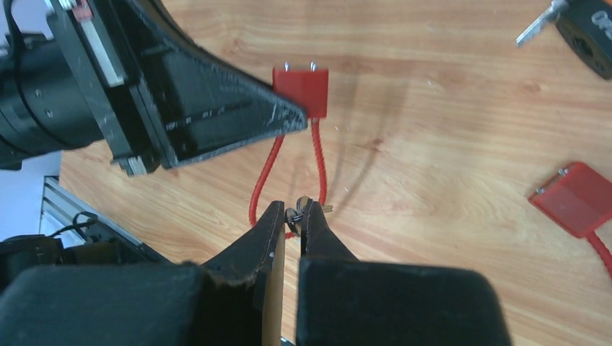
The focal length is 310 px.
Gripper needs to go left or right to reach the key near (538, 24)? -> Right
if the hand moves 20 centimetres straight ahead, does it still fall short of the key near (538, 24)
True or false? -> False
